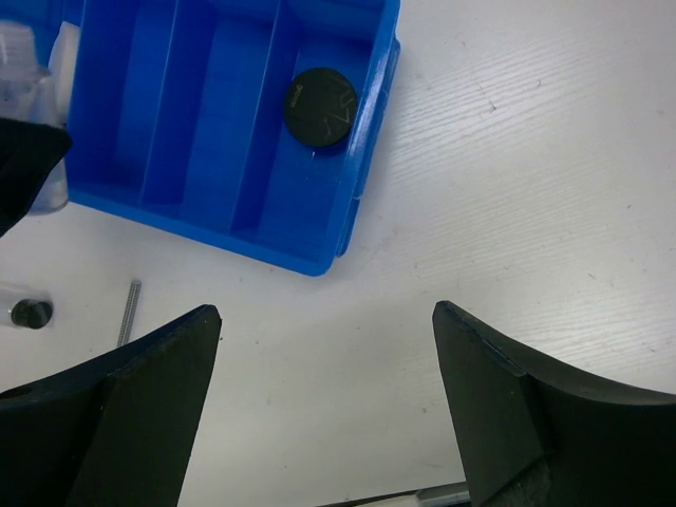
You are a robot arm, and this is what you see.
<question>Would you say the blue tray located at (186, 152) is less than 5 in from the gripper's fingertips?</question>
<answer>nope</answer>
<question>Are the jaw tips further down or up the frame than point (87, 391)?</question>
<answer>up</answer>
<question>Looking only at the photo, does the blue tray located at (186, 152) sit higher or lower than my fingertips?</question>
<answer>higher</answer>
